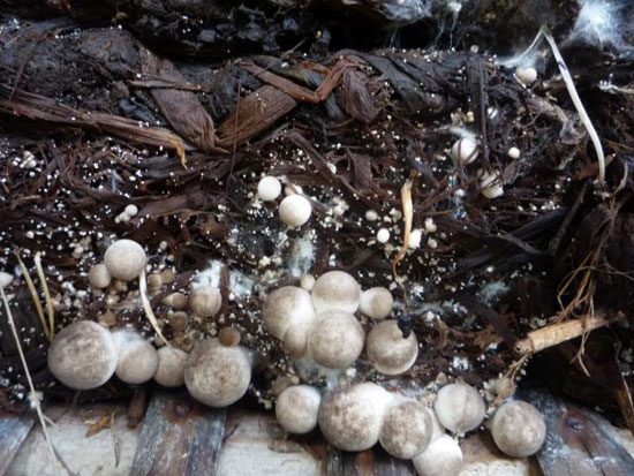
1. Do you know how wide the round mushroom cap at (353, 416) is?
0.025 metres
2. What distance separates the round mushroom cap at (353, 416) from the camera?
0.280 metres
